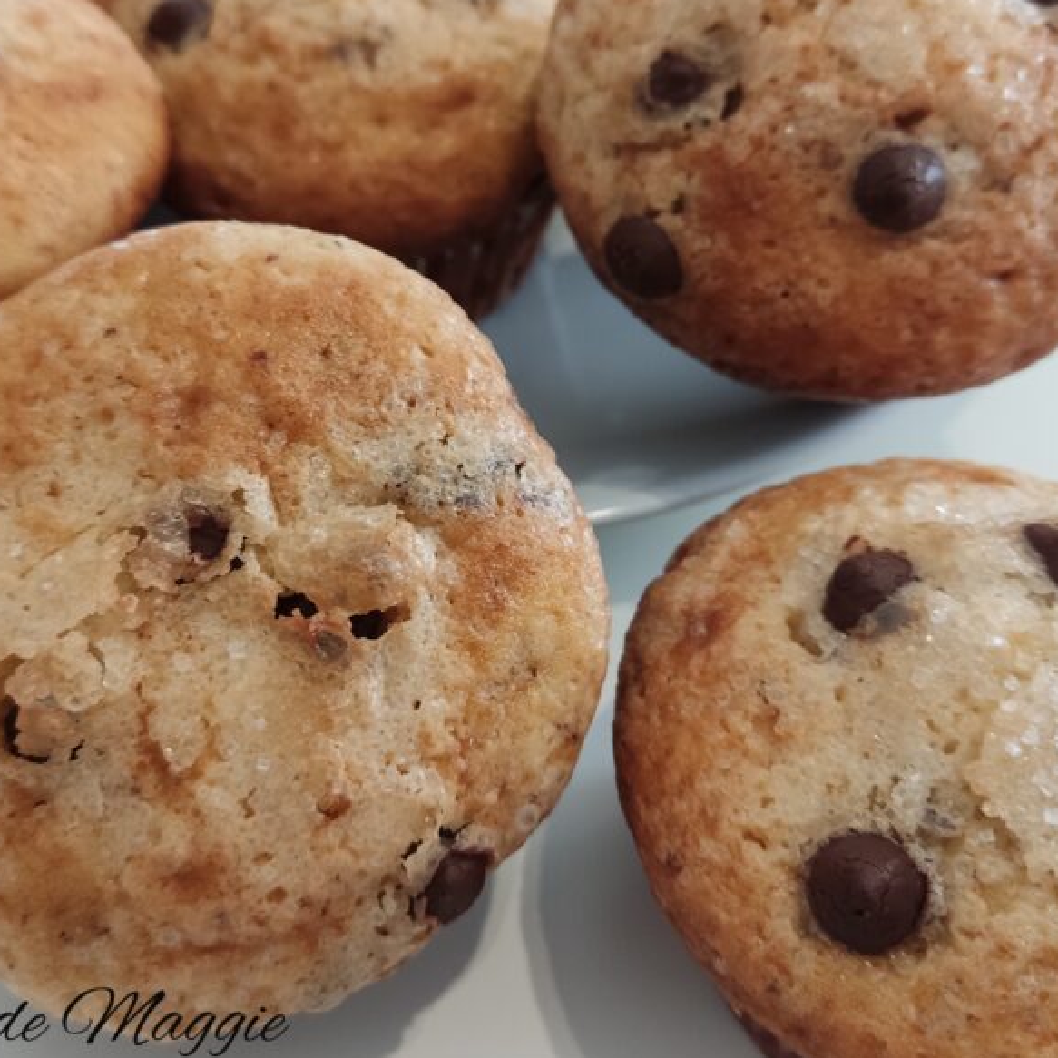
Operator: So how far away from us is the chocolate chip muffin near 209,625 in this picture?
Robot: 17.3 cm
